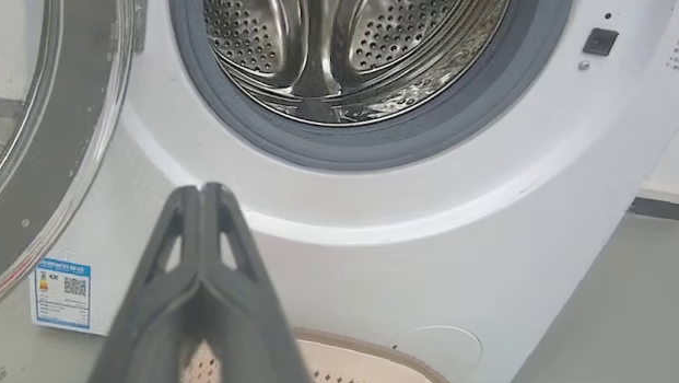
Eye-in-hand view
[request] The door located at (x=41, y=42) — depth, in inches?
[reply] About 12.1 in from the camera.
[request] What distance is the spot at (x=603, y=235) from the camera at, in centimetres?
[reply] Estimated at 61.2 cm.
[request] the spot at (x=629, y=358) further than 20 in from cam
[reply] yes
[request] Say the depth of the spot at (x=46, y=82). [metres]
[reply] The spot at (x=46, y=82) sits about 0.317 m away.
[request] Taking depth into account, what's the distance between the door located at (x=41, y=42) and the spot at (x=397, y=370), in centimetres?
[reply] 47.9 cm
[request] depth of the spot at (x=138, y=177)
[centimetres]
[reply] About 51.9 cm from the camera.
